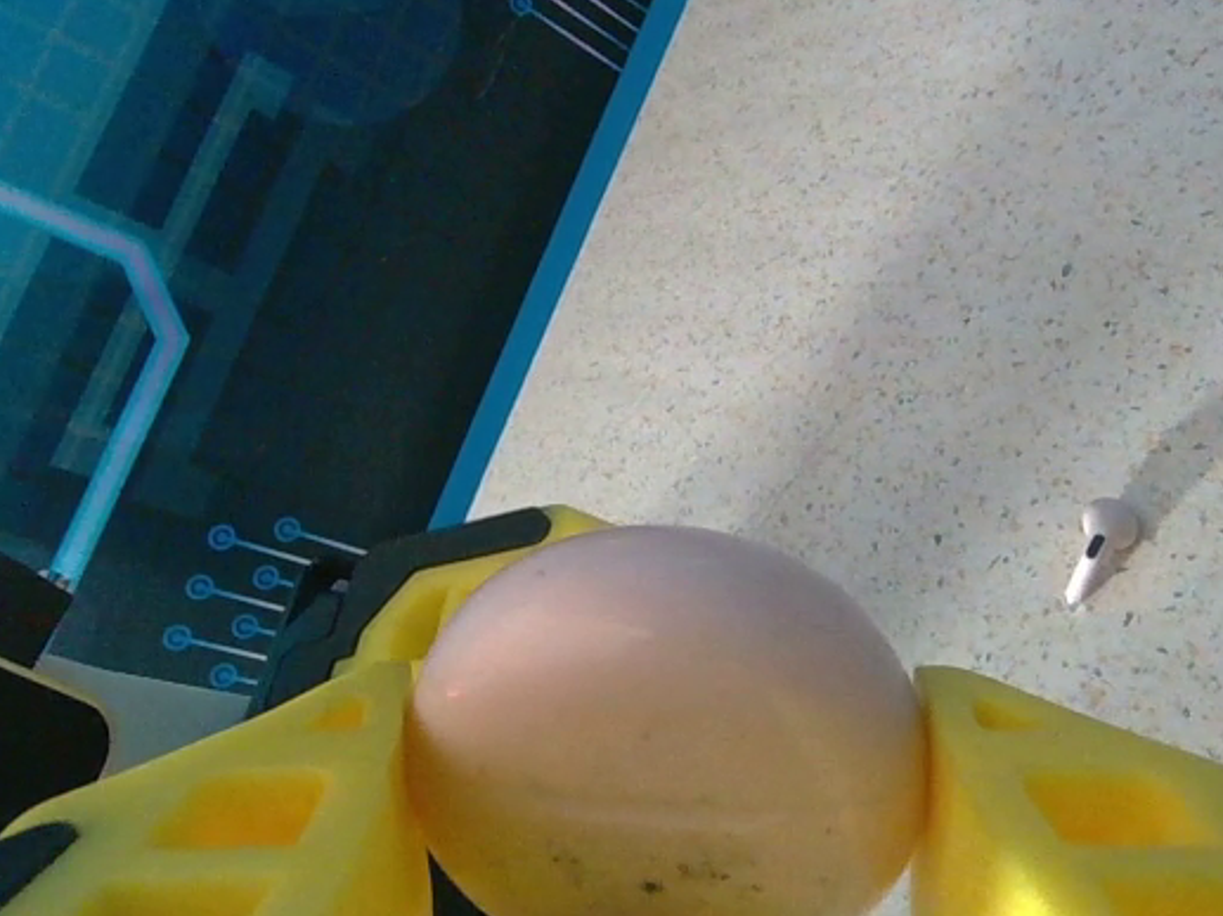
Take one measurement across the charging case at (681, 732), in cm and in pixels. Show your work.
Real size ≈ 4.5 cm
Edges: (412, 732), (923, 732)
Size in pixels = 923 - 412 = 511 px
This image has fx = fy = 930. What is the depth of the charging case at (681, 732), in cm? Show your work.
Depth = focal length * real size / size in pixels = 930 * 4.5 / 511 = 8.2 cm
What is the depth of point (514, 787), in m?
0.078
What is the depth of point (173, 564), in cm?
62.4
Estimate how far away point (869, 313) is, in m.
0.399
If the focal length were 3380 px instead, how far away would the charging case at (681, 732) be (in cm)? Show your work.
Depth = focal length * real size / size in pixels = 3380 * 4.5 / 511 = 29.8 cm
